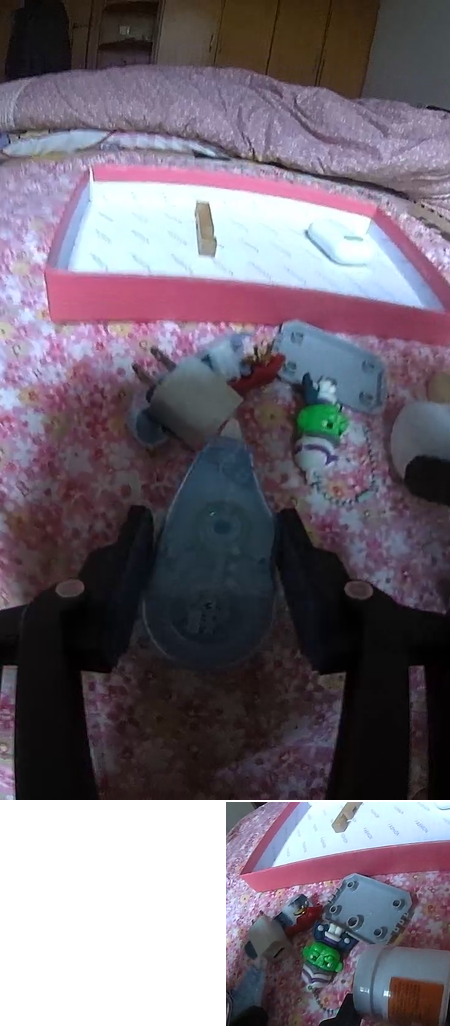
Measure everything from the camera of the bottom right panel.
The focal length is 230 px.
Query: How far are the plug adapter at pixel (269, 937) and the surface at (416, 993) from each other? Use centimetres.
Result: 12.7 cm
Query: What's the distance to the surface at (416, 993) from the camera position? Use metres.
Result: 0.088 m
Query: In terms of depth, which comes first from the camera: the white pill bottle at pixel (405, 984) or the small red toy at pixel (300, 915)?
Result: the white pill bottle
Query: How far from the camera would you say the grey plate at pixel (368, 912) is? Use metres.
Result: 0.167 m
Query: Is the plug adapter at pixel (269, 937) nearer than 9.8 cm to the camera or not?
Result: no
